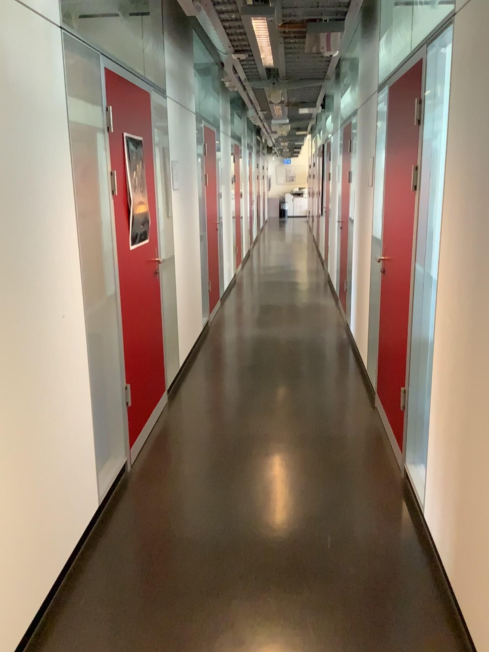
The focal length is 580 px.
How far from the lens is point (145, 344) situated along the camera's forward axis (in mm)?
3608

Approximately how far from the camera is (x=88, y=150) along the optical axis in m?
2.77

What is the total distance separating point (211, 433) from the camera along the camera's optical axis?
3675 millimetres

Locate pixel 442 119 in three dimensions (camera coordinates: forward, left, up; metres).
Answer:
(2.38, -0.82, 0.85)

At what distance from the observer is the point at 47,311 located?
2119mm

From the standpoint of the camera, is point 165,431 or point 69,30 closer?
point 69,30

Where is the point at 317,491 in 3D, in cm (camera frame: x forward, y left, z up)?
(297, -37, -84)

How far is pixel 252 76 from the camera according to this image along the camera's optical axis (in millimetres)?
4457

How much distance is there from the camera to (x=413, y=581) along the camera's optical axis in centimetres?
233

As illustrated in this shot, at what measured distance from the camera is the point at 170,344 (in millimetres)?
4422

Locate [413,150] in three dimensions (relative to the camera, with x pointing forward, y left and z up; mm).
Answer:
(3108, -911, 950)

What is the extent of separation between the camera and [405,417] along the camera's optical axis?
122 inches

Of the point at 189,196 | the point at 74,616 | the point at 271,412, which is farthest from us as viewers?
the point at 189,196

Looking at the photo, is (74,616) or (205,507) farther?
(205,507)

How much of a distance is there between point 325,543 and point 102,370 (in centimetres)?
131

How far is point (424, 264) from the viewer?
2.74 meters

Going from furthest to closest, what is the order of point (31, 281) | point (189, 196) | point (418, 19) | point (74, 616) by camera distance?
point (189, 196) → point (418, 19) → point (74, 616) → point (31, 281)

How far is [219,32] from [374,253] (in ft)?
5.85

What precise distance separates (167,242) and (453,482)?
110 inches

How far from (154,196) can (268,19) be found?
1.41m

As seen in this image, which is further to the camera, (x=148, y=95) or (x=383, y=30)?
(x=383, y=30)

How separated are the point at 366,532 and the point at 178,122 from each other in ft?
11.0

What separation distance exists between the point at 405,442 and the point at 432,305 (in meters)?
0.91
